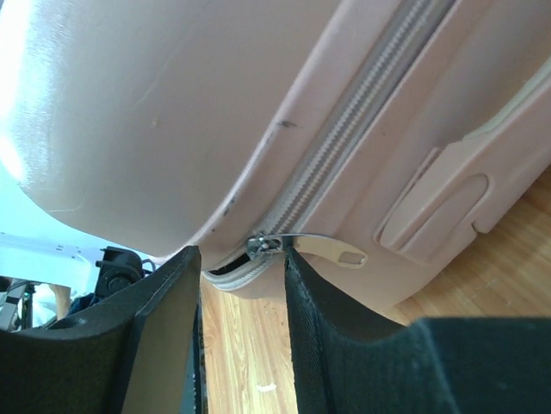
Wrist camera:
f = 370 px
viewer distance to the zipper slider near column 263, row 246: 5.7 inches
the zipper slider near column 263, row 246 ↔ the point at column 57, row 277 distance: 21.1 inches
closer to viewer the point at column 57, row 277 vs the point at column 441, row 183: The point at column 441, row 183
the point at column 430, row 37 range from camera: 4.7 inches
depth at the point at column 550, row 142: 5.2 inches
